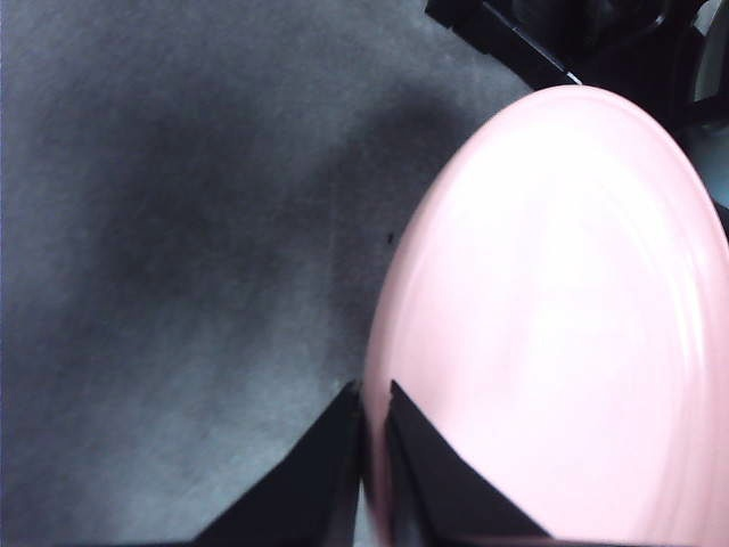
In the depth comparison of pixel (x=349, y=55) and pixel (x=484, y=143), the closer one is pixel (x=484, y=143).
The Euclidean distance from pixel (x=198, y=166) to pixel (x=484, y=143) measures 109 millimeters.
The image puts pixel (x=515, y=442) at a depth of 154 millimeters.
From where the picture was taken, pixel (x=198, y=166) is about 200 millimeters away.
By my estimate, pixel (x=242, y=326) is 206 millimeters from the camera.
The image puts pixel (x=603, y=186) at a depth of 203 millimeters.
The estimated depth of pixel (x=344, y=455) from the camera is 89 millimeters.
